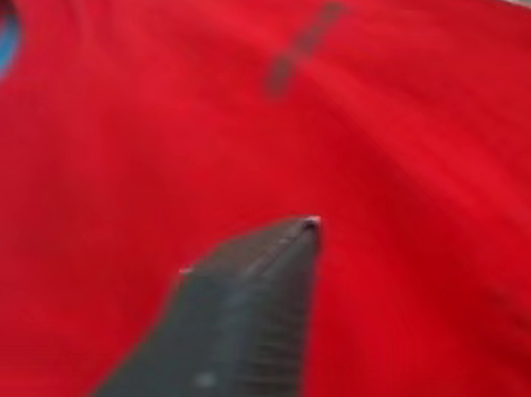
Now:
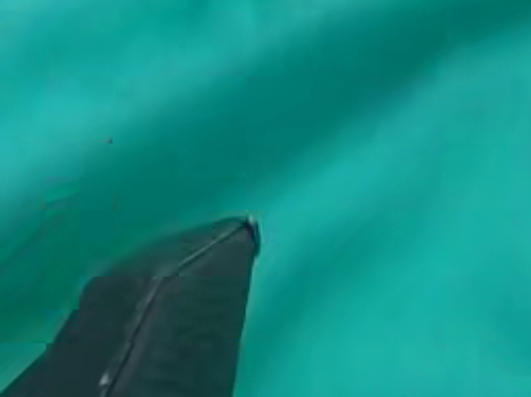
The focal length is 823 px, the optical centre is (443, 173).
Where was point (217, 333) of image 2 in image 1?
on the gripper
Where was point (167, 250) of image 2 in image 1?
on the gripper
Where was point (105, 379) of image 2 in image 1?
on the gripper
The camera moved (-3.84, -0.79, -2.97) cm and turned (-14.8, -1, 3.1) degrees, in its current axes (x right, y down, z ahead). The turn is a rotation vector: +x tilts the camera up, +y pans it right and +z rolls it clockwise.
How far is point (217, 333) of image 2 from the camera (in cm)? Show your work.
Match in image 1: it moves with the camera, so can't triangulate
Depth ~ 8.7 cm
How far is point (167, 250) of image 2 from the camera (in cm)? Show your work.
Match in image 1: it moves with the camera, so can't triangulate
Depth ~ 8.1 cm
